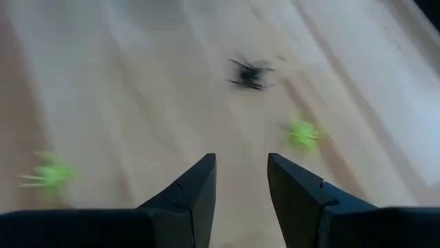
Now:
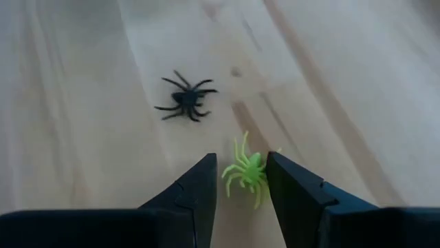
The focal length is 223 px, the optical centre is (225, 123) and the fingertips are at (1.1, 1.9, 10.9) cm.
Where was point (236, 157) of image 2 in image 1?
[291, 125]
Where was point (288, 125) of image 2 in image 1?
[322, 97]
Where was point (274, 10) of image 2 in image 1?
[303, 13]
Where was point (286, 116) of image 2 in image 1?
[320, 90]
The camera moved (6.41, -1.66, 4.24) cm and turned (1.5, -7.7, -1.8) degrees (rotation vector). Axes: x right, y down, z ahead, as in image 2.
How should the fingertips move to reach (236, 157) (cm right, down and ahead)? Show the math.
Match in image 1: (291, 125)
Lens distortion: small
Corrected for the turn = (291, 125) rotated by (-1.5, 7.7, 1.8) degrees = (325, 134)
Disparity in x = 325 - 236 = 89 px
Pixels from centre = 325 - 225 = 100 px
Depth = (focal length × move right - pixels from centre × move ahead) / disparity = (223 × 6.41 - 100 × 4.24) / 89 = (1429.43 - 424) / 89 = 1005.43 / 89 = 11.3 cm
Right of the camera = (x - centre x) × depth / focal length = (236 - 225) × 11.3 / 223 = 0.6 cm
Down from the camera = (y - centre y) × depth / focal length = (157 - 123) × 11.3 / 223 = 1.7 cm
From the fingertips = (right, down, depth) - fingertips = (0.6, 1.7, 11.3) - (1.1, 1.9, 10.9) = (-0.5, -0.2, 0.4) cm
Between the fingers? yes
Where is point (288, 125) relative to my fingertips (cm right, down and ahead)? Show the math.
Match in image 1: (322, 97)
Lens distortion: small
Corrected for the turn = (322, 97) rotated by (-1.5, 7.7, 1.8) degrees = (361, 105)
Disparity in x = 361 - 288 = 73 px
Pixels from centre = 361 - 225 = 136 px
Depth = (focal length × move right - pixels from centre × move ahead) / disparity = (223 × 6.41 - 136 × 4.24) / 73 = (1429.43 - 576.64) / 73 = 852.79 / 73 = 11.7 cm
Right of the camera = (x - centre x) × depth / focal length = (288 - 225) × 11.7 / 223 = 3.3 cm
Down from the camera = (y - centre y) × depth / focal length = (125 - 123) × 11.7 / 223 = 0.1 cm
From the fingertips = (right, down, depth) - fingertips = (3.3, 0.1, 11.7) - (1.1, 1.9, 10.9) = (2.2, -1.8, 0.8) cm
Between the fingers? maybe
